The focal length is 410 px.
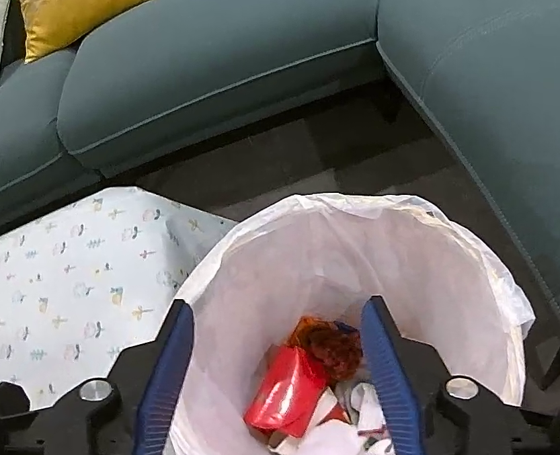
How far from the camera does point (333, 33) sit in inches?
28.79

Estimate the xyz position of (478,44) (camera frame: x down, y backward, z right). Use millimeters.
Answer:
(-266, -523, 294)

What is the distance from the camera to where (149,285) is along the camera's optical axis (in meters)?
0.36

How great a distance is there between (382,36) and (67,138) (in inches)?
25.90

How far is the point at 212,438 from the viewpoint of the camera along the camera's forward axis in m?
0.27

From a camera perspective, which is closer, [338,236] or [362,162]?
[338,236]

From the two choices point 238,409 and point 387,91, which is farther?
point 387,91

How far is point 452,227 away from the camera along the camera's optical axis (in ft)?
0.97

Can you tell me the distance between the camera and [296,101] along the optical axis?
0.85 metres

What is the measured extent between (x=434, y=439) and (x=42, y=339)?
1.291ft

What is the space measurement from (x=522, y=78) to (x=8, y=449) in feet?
1.98

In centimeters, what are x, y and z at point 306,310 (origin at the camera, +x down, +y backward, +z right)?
(8.7, -42.9, 2.7)

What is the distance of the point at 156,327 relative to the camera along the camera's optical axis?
33.3 cm

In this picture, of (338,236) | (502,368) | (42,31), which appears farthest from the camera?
(42,31)

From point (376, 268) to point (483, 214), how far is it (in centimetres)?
56.0

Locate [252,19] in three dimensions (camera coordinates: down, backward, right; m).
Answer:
(-0.400, -0.731, -0.053)

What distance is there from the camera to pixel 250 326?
383mm

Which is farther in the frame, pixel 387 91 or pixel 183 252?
pixel 387 91

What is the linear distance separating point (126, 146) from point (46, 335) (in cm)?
53.1

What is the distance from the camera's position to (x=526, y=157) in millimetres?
428

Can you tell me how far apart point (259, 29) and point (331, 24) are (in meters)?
0.14

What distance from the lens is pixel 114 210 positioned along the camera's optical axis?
17.02 inches

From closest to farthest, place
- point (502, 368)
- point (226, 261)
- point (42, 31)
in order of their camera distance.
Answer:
point (502, 368)
point (226, 261)
point (42, 31)
